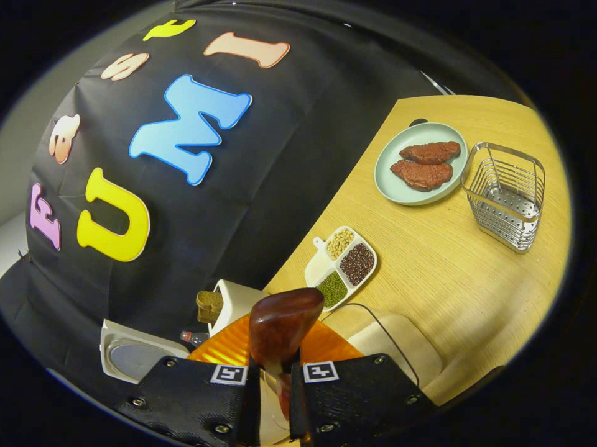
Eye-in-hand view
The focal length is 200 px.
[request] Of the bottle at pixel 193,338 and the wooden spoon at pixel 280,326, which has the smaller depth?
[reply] the wooden spoon
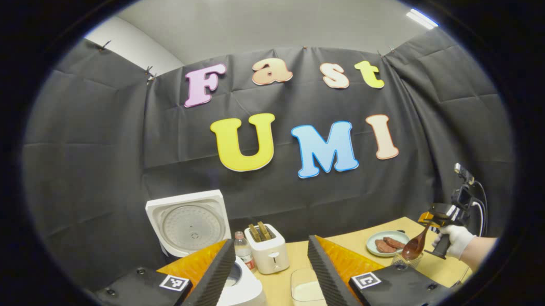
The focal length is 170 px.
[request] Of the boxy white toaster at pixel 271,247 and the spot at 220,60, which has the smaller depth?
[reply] the boxy white toaster at pixel 271,247
